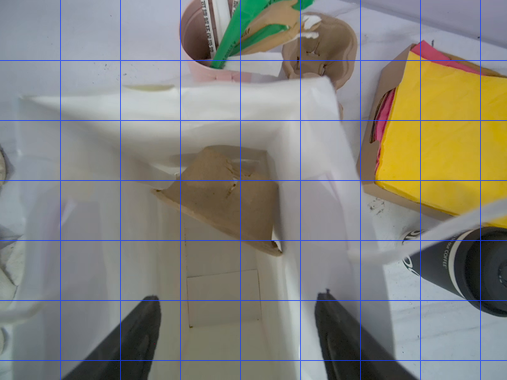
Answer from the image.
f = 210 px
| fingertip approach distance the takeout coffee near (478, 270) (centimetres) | 10 |
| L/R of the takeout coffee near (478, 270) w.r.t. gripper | right |
